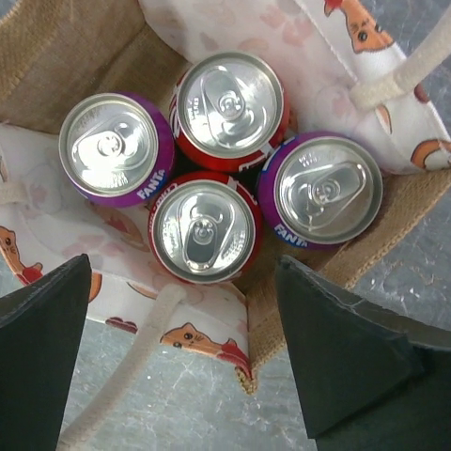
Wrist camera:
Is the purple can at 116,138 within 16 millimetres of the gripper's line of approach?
no

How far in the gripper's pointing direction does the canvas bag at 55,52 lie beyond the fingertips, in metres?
That'd be 0.112 metres.

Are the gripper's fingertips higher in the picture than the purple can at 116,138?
No.

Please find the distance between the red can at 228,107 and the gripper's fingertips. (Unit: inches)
The fingertips are 3.5 inches from the red can at 228,107.

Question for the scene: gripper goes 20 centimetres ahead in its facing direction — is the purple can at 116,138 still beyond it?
no

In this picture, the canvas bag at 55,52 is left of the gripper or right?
Left, that's it.

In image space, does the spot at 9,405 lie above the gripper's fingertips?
No.

